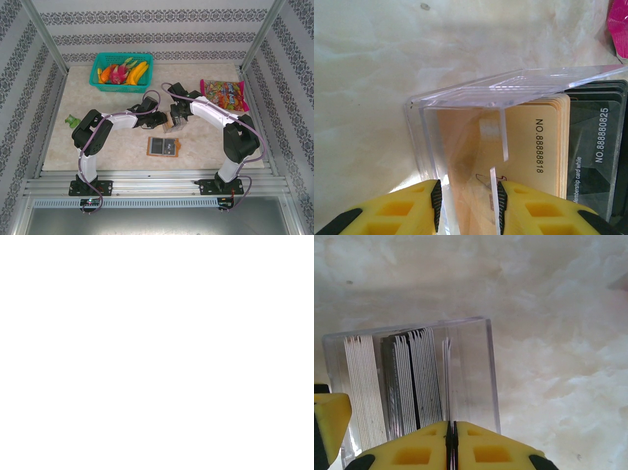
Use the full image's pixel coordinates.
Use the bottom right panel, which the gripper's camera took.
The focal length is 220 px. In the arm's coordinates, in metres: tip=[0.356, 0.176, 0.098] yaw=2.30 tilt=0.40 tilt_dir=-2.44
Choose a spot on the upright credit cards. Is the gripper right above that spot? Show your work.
Upright credit cards: at (413, 381)
Where the gripper would land: (450, 387)
Gap right in the image ≈ -0.020 m
Gap up in the image ≈ 0.018 m
Image right, in the arm's axes = (cos(yaw), sin(yaw)) = (cos(2.30), sin(2.30)) = (-0.666, 0.746)
Image up, in the arm's axes = (-sin(yaw), cos(yaw)) = (-0.746, -0.666)
Move = gap right · image right + gap up · image up = -0.020 · (-0.666, 0.746) + 0.018 · (-0.746, -0.666) = (0.000, -0.027) m
Target = tip + move = (0.356, 0.176) + (0.000, -0.027) = (0.356, 0.149) m
Distance to move = √(0.000² + (-0.027)²) = 0.027 m
Lined up (within 0.02 m)? 0.027 ≥ 0.02, so no
